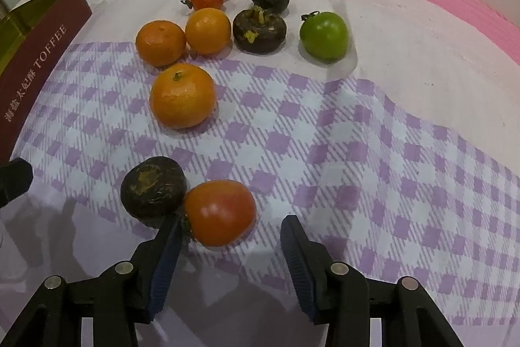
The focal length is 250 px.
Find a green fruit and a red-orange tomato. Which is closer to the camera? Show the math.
Green fruit: at (322, 33), depth: about 15.1 cm
Red-orange tomato: at (219, 209), depth: about 10.6 cm
Depths: 10.6 < 15.1
Closer: red-orange tomato
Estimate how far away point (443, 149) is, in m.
0.133
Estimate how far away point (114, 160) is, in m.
0.149
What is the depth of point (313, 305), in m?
0.064
